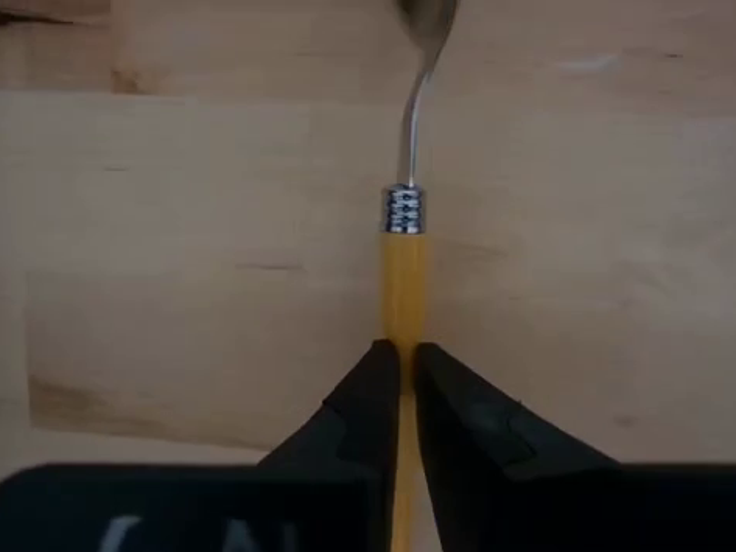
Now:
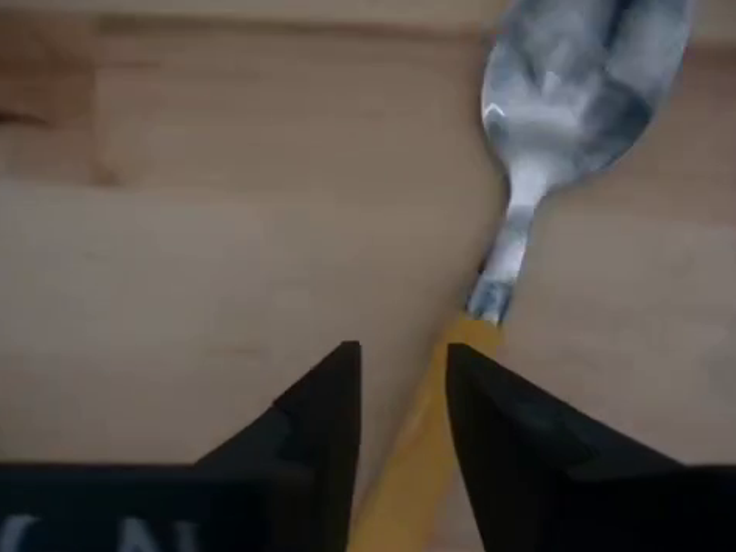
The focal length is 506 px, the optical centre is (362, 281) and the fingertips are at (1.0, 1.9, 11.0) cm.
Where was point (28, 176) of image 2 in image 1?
[46, 82]
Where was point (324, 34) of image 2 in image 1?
out of view
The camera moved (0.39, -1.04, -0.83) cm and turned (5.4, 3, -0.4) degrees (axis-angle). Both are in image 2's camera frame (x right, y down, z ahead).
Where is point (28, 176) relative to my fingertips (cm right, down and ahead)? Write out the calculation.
Same point in image 1: (46, 82)
Lens distortion: small
Corrected for the turn = (46, 82) rotated by (-5.4, -3, 0.4) degrees = (20, 127)
Parallax in y = 127 − 176 = -49 px
Pixels from centre = 127 − 281 = -154 px
Depth = (focal length × move down − pixels from centre × move ahead) ÷ parallax = (506 × (-1.04) − (-154) × (-0.83)) ÷ (-49) = (-526.24 − 127.82) ÷ (-49) = -654.06 ÷ (-49) = 13.3 cm
Right of the camera = (x − centre x) × depth ÷ focal length = (28 − 362) × 13.3 ÷ 506 = -8.8 cm
Down from the camera = (y − centre y) × depth ÷ focal length = (176 − 281) × 13.3 ÷ 506 = -2.8 cm
Offset = (right, down, depth) − fingertips = (-8.8, -2.8, 13.3) − (1.0, 1.9, 11.0) = (-9.8, -4.7, 2.3) cm
Between the fingers? no
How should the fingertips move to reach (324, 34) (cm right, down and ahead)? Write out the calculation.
Same point in image 1: out of view, so can't triangulate
Depth by eye ≈ 12.6 cm
Right of the camera = (x − centre x) × depth ÷ focal length = (324 − 362) × 12.6 ÷ 506 = -0.9 cm
Down from the camera = (y − centre y) × depth ÷ focal length = (34 − 281) × 12.6 ÷ 506 = -6.2 cm
Offset = (right, down, depth) − fingertips = (-0.9, -6.2, 12.6) − (1.0, 1.9, 11.0) = (-1.9, -8.1, 1.6) cm
Between the fingers? no
